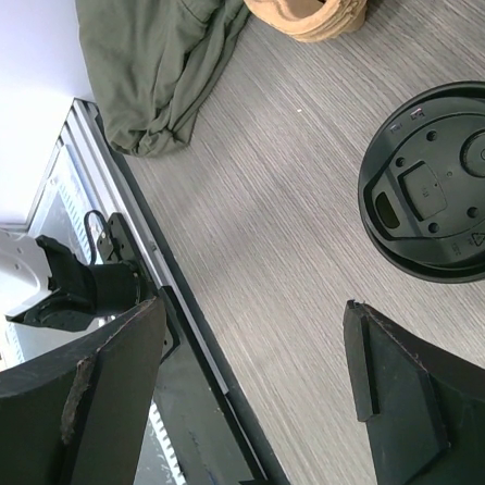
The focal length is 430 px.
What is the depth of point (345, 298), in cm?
33.2
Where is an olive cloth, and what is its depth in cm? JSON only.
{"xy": [158, 53], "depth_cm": 45.1}
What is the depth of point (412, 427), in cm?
8.9
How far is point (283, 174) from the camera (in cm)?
36.9
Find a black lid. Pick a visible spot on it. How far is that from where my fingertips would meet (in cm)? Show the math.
Where the fingertips would meet: pixel (254, 311), depth ≈ 14.9 cm
Black lid: pixel (464, 172), depth ≈ 17.3 cm
Forward = object depth − fingertip depth = 17.3 − 14.9 = 2.4 cm
Right of the fingertips ≈ 8.6 cm
Down from the fingertips ≈ -5.4 cm
Straight-line distance = √(forward² + right² + down²) = √(2.4² + 8.6² + (-5.4)²) = 10.4 cm
